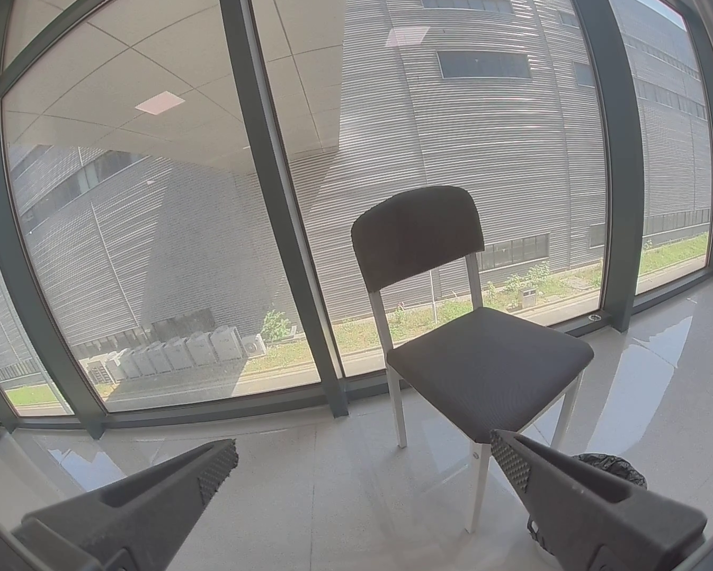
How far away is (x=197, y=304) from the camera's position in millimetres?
1020

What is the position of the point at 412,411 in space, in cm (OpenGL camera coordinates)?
(22.0, -49.0, -99.6)

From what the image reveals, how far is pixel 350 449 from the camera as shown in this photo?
888 millimetres

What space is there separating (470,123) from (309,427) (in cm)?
133.0

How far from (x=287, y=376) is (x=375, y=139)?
1.022 m

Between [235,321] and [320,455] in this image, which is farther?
[235,321]

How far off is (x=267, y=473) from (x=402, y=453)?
0.491 meters

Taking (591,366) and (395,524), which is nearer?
(395,524)

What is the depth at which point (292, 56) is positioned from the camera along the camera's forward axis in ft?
2.518

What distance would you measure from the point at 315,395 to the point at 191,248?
78.2 cm

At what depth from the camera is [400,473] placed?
29.70 inches

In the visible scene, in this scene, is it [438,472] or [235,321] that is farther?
[235,321]

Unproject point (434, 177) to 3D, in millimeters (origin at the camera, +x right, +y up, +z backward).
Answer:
(283, 393, -950)

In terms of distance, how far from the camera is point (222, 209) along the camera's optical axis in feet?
3.004

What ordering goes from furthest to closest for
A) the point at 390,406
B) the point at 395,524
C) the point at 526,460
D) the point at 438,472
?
the point at 390,406, the point at 438,472, the point at 395,524, the point at 526,460

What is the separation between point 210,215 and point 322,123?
51.2 centimetres

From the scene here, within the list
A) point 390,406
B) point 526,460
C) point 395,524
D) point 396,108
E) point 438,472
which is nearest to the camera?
point 526,460

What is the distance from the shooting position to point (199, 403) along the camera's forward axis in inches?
46.25

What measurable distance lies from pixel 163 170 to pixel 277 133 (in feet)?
1.467

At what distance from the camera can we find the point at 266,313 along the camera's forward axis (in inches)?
41.89

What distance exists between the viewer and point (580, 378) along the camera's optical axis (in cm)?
51.9

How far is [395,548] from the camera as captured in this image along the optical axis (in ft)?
1.742

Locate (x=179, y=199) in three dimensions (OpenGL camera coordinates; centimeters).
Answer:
(-64.8, 32.3, -88.2)
